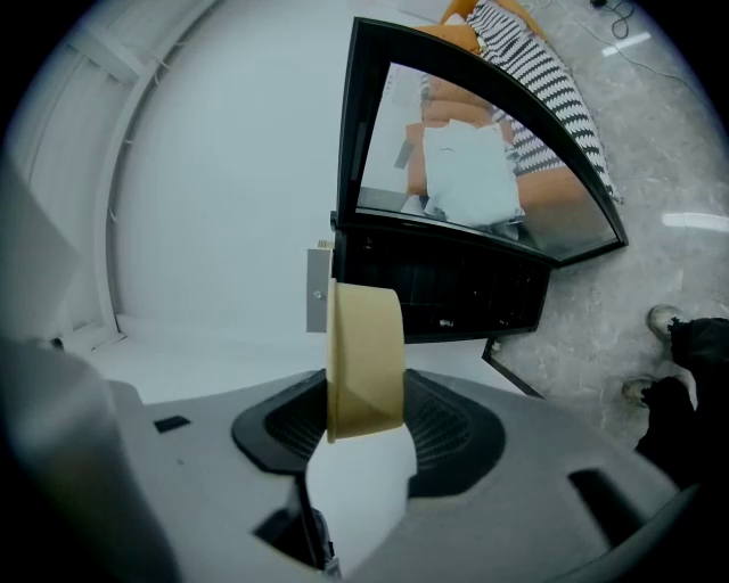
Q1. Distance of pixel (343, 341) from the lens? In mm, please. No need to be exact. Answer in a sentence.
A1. The camera is separated from pixel (343, 341) by 100 millimetres.

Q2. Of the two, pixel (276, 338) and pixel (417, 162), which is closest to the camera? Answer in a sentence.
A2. In the depth comparison of pixel (276, 338) and pixel (417, 162), the closer one is pixel (417, 162).

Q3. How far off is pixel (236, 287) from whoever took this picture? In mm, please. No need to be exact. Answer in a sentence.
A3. The z-distance from the camera to pixel (236, 287) is 690 millimetres.

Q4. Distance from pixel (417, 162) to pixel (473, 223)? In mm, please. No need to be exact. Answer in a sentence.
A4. A straight line from pixel (473, 223) to pixel (417, 162) would be 366 millimetres long.

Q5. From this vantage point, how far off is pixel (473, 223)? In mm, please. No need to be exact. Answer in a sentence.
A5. The depth of pixel (473, 223) is 476 millimetres.

